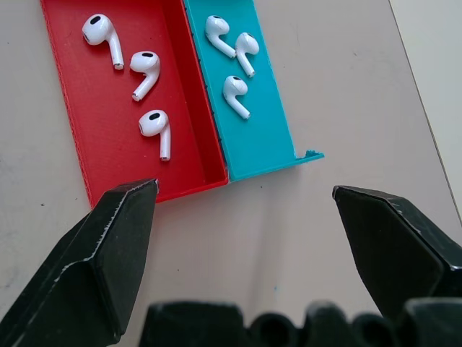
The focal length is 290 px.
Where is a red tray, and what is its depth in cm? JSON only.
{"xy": [116, 155], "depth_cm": 16.8}
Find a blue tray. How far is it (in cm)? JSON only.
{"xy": [257, 144], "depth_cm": 20.8}
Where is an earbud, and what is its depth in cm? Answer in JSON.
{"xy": [98, 30], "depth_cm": 16.2}
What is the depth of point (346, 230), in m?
0.10
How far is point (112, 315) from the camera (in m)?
0.06
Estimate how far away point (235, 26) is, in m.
0.22
